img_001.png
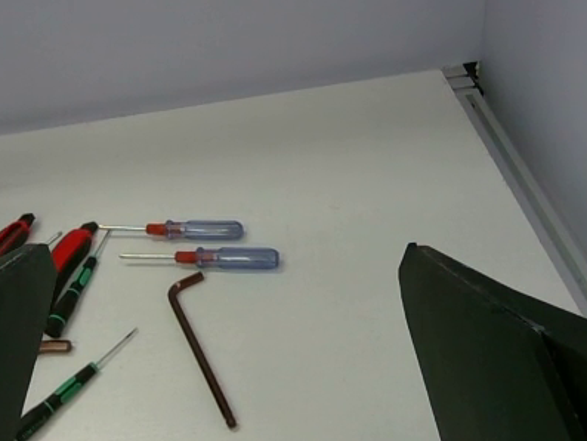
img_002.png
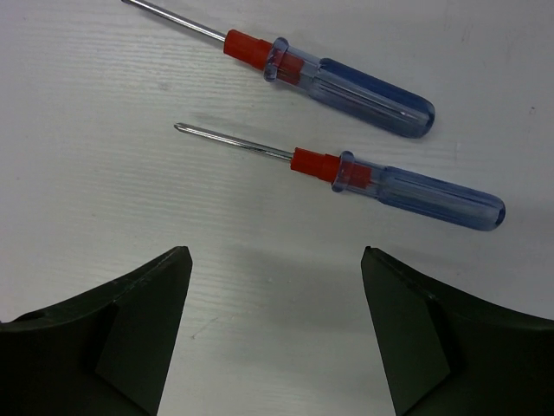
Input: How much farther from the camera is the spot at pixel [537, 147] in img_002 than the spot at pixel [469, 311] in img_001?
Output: 53 millimeters.
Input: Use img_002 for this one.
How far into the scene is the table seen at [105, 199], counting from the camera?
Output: Roughly 191 millimeters.
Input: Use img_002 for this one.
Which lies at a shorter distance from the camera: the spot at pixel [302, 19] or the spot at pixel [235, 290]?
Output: The spot at pixel [302, 19].
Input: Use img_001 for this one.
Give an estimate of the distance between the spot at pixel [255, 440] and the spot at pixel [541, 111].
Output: Roughly 442 millimeters.
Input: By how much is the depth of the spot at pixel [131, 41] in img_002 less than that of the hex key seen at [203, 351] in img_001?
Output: 331 millimeters.
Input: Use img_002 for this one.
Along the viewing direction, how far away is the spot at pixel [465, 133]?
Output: Roughly 166 millimeters.
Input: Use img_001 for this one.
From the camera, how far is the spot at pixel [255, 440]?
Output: Roughly 447 millimeters.
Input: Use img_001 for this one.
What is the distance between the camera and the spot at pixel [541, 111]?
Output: Roughly 635 millimeters.
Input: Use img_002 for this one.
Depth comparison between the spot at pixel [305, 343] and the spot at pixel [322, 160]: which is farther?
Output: The spot at pixel [305, 343].
